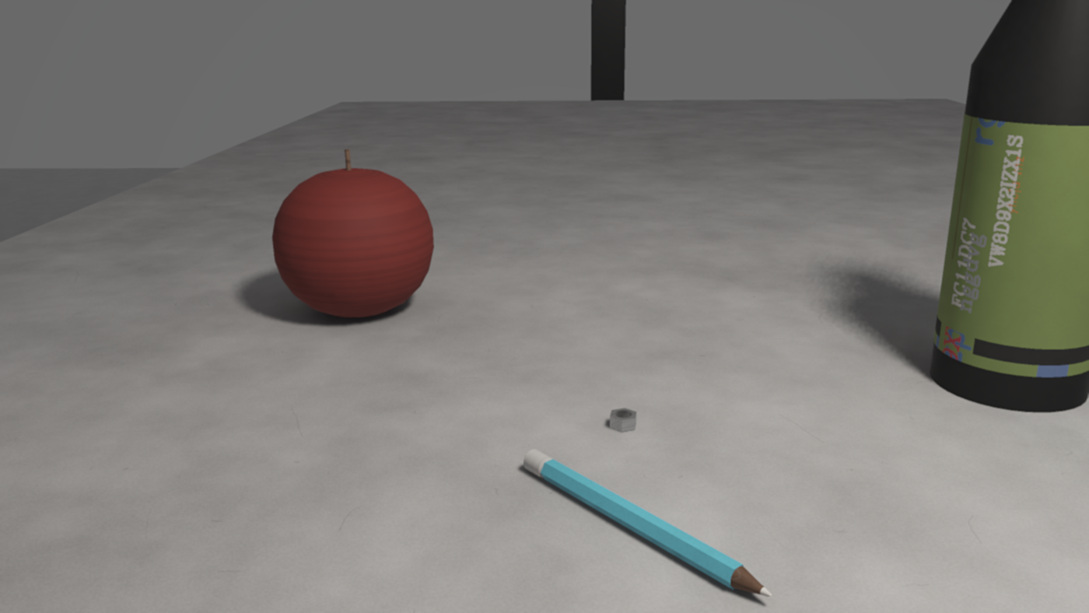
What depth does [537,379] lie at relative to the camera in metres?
0.39

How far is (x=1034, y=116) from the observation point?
0.32 metres

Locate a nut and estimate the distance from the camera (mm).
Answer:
[623, 419], 340 mm

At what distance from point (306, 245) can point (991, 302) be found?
297mm

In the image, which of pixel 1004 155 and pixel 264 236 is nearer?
pixel 1004 155

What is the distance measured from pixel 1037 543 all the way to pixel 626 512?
0.12m

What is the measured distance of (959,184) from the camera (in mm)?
358

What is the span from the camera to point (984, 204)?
0.34 meters

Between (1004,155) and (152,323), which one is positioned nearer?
(1004,155)

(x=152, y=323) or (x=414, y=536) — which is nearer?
(x=414, y=536)

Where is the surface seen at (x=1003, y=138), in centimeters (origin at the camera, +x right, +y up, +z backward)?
(16.8, 6.2, -33.4)

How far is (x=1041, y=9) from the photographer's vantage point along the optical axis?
323 mm

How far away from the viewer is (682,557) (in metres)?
0.26

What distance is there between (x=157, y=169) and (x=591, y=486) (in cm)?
513.6

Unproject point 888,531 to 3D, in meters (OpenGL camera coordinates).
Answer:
(0.105, -0.068, -0.276)

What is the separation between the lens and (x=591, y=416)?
0.35m

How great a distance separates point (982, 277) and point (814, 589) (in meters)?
0.16

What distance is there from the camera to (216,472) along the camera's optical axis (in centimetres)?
31.5
